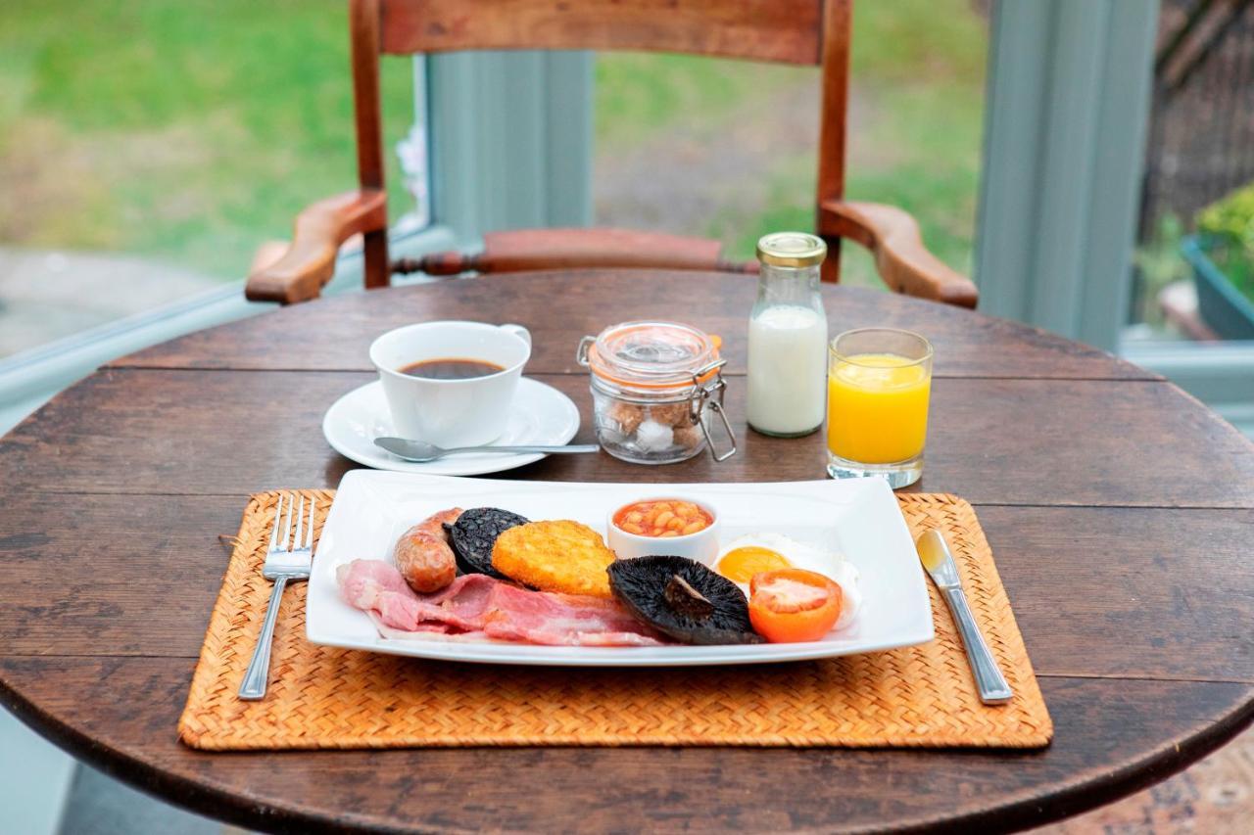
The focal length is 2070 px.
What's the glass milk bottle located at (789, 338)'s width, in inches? 1.9 inches.
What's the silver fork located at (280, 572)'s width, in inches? 1.0 inches.
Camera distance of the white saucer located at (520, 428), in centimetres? 129.8 centimetres.
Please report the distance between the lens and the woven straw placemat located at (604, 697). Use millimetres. 1011 millimetres.
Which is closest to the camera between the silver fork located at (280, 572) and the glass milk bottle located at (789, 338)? The silver fork.
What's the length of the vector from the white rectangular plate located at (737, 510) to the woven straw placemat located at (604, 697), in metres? 0.190 metres.
